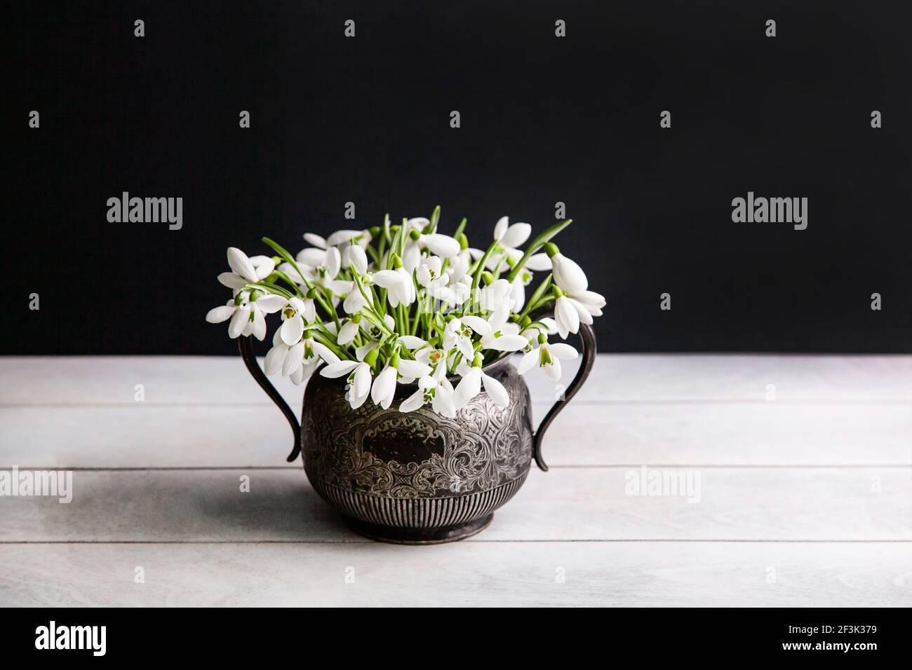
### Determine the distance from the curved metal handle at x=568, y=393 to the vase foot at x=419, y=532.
94 mm

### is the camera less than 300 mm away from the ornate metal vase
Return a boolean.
false

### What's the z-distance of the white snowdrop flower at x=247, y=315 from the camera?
605 mm

